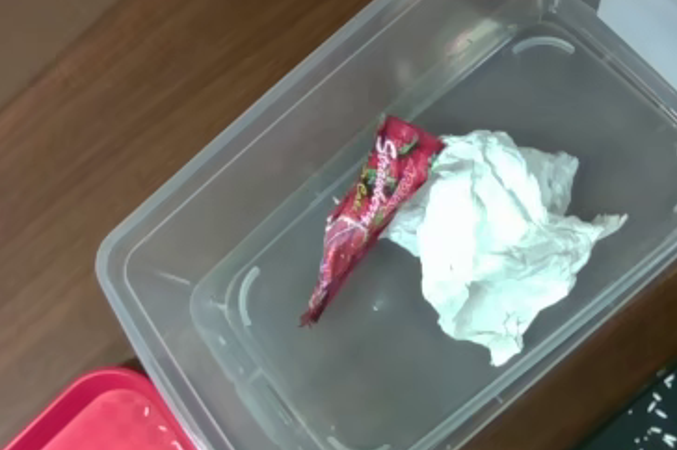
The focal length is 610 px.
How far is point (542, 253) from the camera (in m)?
0.336
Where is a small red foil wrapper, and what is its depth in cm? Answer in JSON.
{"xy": [395, 173], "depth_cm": 35.5}
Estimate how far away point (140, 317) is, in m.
0.301
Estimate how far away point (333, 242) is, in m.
0.367
